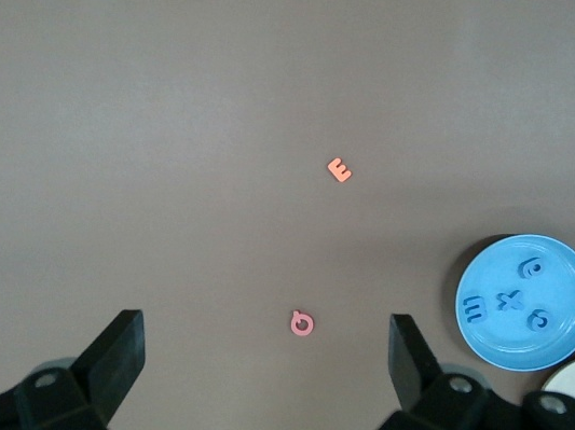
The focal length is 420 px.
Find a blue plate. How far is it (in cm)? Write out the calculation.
Pixel: (525, 297)
Endpoints: (526, 235), (526, 370)
Size in the image = 370 - 235 = 135 px
True size: about 19.4 cm
Depth = focal length * true size / size in the image = 420 * 19.4 / 135 = 60.4 cm
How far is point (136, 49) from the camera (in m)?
0.594
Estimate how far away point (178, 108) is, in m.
0.598
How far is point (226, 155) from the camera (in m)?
0.602
